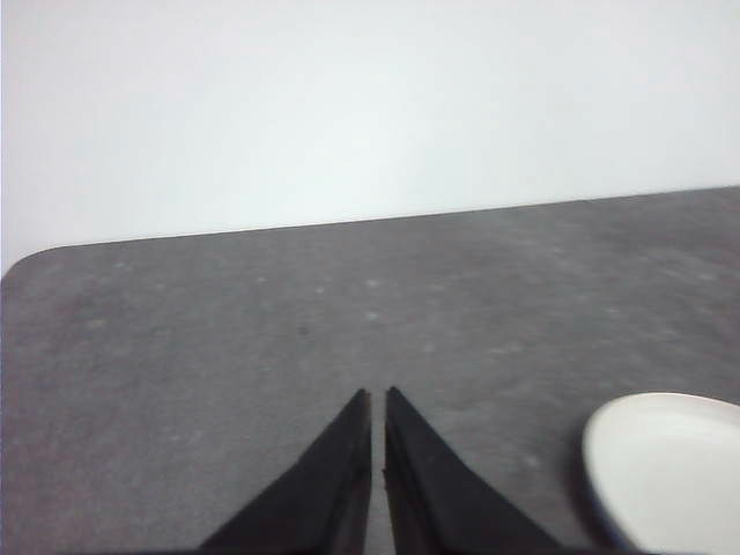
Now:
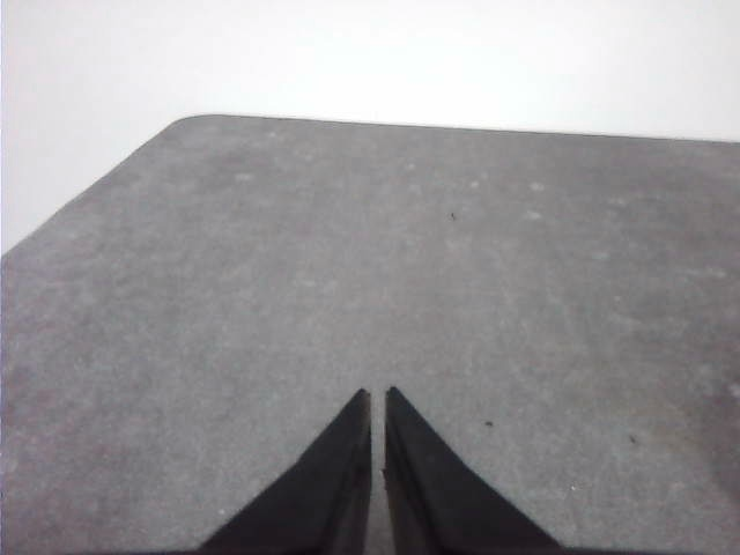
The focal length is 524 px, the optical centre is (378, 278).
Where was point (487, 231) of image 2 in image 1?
[333, 339]
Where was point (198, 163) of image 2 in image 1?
[45, 315]
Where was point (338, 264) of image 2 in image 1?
[201, 406]
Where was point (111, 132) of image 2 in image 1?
out of view
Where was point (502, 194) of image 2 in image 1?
[343, 295]
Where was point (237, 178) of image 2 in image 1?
[89, 326]
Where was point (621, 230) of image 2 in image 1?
[441, 314]
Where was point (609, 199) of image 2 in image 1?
[431, 283]
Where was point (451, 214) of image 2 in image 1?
[300, 326]
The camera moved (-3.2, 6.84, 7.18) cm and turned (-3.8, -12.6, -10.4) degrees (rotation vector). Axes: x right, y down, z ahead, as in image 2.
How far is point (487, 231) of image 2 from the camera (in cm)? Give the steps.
In image 1: (333, 339)
Lens distortion: small
With the camera's turn undone = (333, 339) rotated by (3.8, 12.6, 10.4) degrees = (441, 306)
Shift in y = 306 − 231 = 75 px
Pixels from centre = 306 − 278 = 28 px
Depth = (focal length × move down − pixels from centre × move ahead) / shift = (524 × 6.84 − 28 × 7.18) / 75 = (3584.16 − 201.04) / 75 = 3383.12 / 75 = 45.1 cm
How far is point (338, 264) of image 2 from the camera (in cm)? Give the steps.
In image 1: (201, 406)
Lens distortion: small
With the camera's turn undone = (201, 406) rotated by (3.8, 12.6, 10.4) degrees = (308, 343)
Shift in y = 343 − 264 = 79 px
Pixels from centre = 343 − 278 = 65 px
Depth = (focal length × move down − pixels from centre × move ahead) / shift = (524 × 6.84 − 65 × 7.18) / 79 = (3584.16 − 466.7) / 79 = 3117.46 / 79 = 39.5 cm
